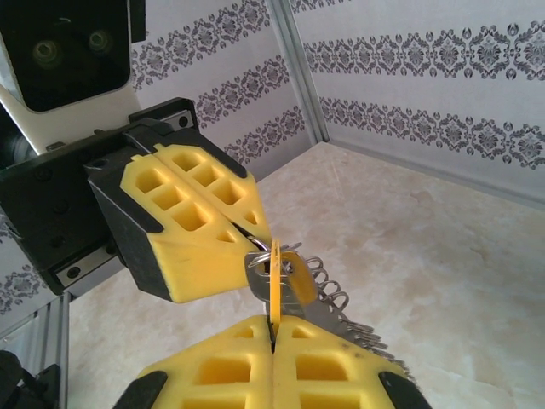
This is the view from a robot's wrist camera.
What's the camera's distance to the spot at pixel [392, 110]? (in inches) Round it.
~26 inches.
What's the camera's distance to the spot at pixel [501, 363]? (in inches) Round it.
~13 inches.
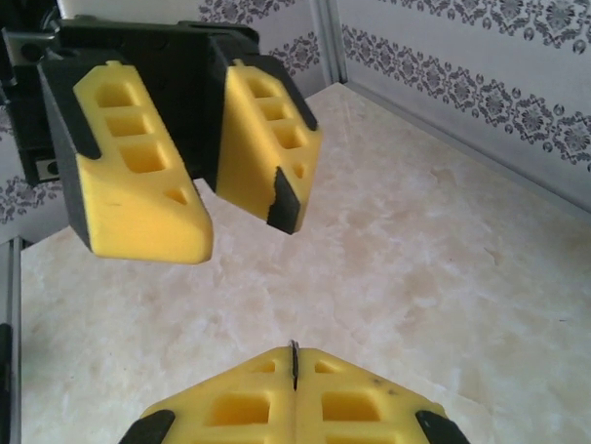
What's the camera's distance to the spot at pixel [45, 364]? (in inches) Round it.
~20 inches.
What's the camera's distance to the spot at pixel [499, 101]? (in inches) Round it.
~21 inches.
